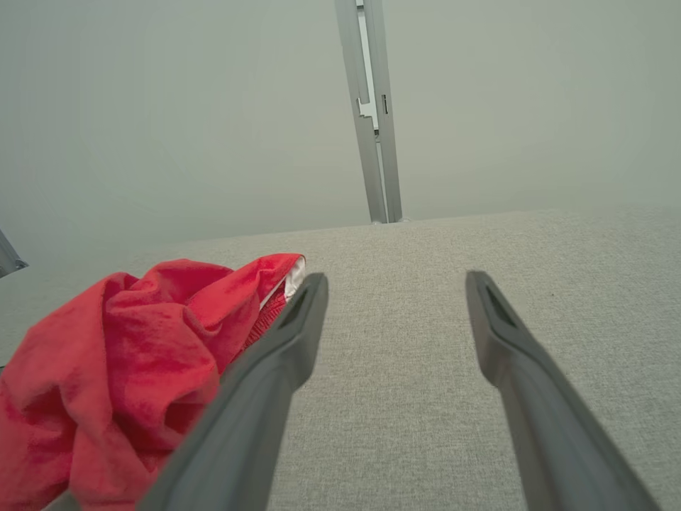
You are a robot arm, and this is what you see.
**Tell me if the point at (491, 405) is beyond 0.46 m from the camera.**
Nope

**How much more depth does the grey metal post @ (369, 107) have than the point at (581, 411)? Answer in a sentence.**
Taking the point at (581, 411) as the reference, the grey metal post @ (369, 107) is farther away by 0.636 m.

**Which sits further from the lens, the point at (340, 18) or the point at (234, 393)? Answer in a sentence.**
Of the point at (234, 393) and the point at (340, 18), the one sitting further away is the point at (340, 18).

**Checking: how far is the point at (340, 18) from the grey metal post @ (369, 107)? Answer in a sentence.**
The Euclidean distance from the point at (340, 18) to the grey metal post @ (369, 107) measures 0.159 m.

